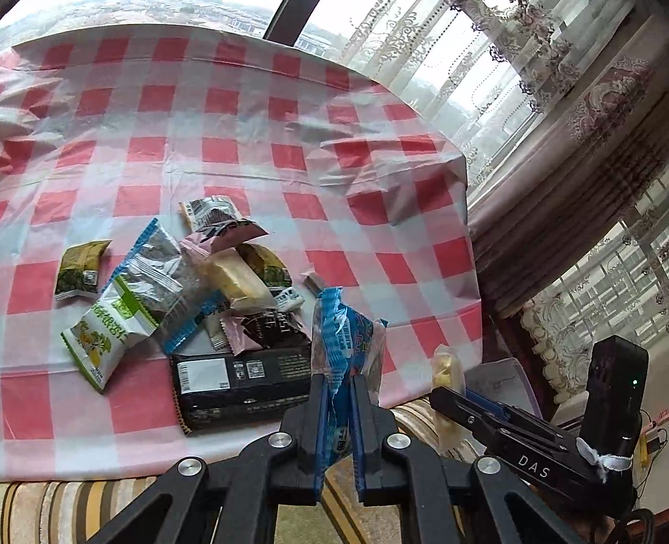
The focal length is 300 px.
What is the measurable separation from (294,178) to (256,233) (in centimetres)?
19.5

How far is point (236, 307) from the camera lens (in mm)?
225

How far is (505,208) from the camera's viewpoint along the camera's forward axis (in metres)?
1.04

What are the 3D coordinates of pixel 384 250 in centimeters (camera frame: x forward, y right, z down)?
(43.7, 7.4, -3.3)

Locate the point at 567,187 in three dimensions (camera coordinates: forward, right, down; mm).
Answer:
(904, 948, -386)

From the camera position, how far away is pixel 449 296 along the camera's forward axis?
0.44m

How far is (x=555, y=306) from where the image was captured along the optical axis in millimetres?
1456

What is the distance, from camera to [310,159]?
0.47 metres

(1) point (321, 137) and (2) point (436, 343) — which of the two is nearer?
(2) point (436, 343)

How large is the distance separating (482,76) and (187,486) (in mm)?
1085

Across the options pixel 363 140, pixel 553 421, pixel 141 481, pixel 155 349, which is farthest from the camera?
pixel 553 421

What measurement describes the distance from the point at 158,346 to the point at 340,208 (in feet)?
1.07

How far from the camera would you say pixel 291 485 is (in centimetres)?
5.9

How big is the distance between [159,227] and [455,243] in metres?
0.41

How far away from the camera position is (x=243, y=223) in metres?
0.26

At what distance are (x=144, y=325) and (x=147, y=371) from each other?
36mm

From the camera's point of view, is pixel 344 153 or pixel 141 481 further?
pixel 344 153

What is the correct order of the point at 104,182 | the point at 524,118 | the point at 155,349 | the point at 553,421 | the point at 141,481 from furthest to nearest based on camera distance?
the point at 553,421 → the point at 524,118 → the point at 104,182 → the point at 155,349 → the point at 141,481

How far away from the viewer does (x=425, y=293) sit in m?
0.42

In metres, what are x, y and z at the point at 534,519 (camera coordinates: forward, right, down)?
(0.036, 0.046, 0.053)

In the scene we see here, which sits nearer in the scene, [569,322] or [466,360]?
[466,360]

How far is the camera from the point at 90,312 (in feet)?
0.55

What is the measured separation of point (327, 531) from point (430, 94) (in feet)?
3.13
